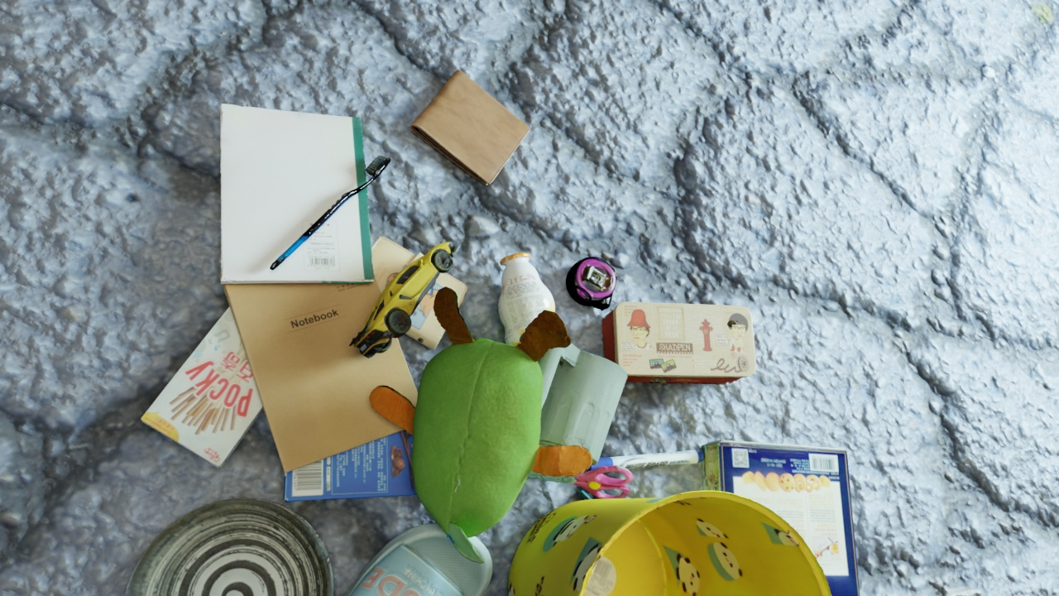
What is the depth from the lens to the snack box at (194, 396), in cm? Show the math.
Opposite edges: (230, 308), (142, 421)
Actual span across the line of sight ≈ 14.0 cm
Apparent span = √((230 - 142)² + (421 - 308)²) = 143 px
Focal length ≈ 760 px
Distance from the camera = focal length · actual span / apparent span = 760 · 14.0 / 143 = 74.4 cm
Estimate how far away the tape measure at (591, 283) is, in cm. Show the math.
Opposite edges: (591, 256), (591, 307)
Actual span across the line of sight ≈ 5.9 cm
Apparent span = 307 - 256 = 51 px
Distance from the camera = focal length · actual span / apparent span = 760 · 5.9 / 51 = 87.9 cm
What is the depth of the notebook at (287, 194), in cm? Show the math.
Opposite edges: (296, 112), (296, 283)
Actual span across the line of sight ≈ 18.1 cm
Apparent span = 283 - 112 = 171 px
Distance from the camera = focal length · actual span / apparent span = 760 · 18.1 / 171 = 80.4 cm
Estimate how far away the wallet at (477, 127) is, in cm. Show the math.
Opposite edges: (432, 98), (507, 160)
Actual span across the line of sight ≈ 11.6 cm
Apparent span = √((507 - 432)² + (160 - 98)²) = 97 px
Distance from the camera = focal length · actual span / apparent span = 760 · 11.6 / 97 = 90.9 cm
